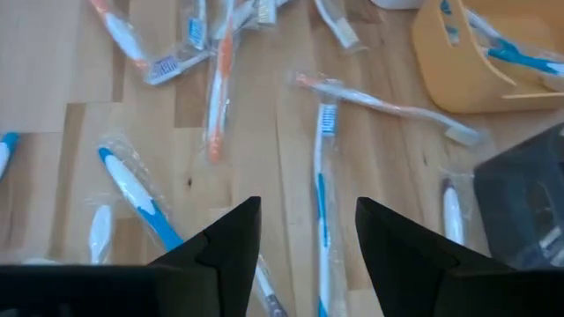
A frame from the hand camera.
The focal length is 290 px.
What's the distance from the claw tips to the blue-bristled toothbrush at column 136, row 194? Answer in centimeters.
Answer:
16.2
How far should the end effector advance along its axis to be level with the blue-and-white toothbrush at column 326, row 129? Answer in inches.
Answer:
5.9
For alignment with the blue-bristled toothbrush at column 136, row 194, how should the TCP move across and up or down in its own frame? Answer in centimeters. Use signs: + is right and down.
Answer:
(-12.2, 4.5)
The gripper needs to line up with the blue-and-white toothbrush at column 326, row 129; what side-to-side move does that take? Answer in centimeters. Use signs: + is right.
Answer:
2.8
